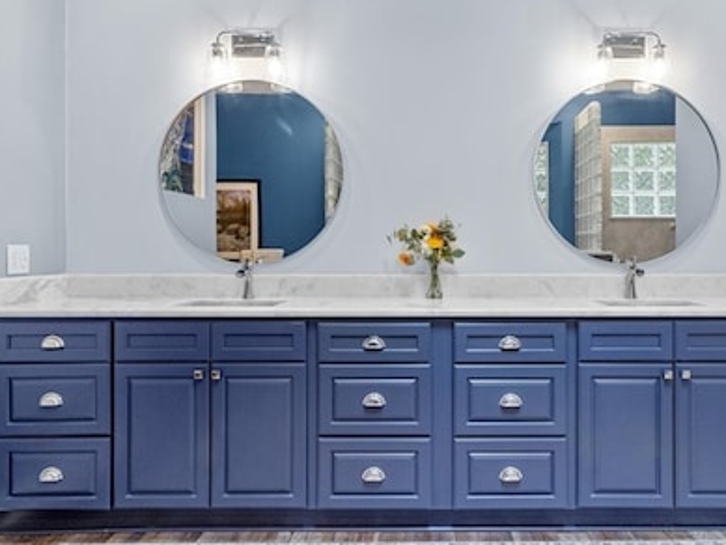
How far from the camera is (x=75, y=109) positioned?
3.26 meters

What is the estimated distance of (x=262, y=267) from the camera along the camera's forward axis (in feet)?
10.4

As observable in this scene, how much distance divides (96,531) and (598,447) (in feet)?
6.29

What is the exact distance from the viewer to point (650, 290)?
9.79ft

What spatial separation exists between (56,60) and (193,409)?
1701mm

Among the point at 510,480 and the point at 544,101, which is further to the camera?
the point at 544,101

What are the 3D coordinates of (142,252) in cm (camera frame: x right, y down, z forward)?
(-98, -9, 324)

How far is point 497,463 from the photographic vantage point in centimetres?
251

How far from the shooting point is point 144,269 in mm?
3234

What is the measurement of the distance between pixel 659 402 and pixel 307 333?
1331mm

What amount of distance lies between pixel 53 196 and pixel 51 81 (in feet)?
1.64

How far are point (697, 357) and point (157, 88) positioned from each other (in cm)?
256

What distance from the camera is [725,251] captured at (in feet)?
9.79

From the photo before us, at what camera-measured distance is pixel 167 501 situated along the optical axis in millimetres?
2625

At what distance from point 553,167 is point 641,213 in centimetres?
45

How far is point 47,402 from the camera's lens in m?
2.66

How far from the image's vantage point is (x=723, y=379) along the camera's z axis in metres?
2.43

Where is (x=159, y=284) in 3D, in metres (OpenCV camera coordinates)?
(-0.90, 0.05, 3.21)

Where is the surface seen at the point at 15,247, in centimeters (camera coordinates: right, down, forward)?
(-136, -10, 290)

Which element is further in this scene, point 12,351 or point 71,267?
point 71,267

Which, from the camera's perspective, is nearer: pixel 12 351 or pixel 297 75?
pixel 12 351
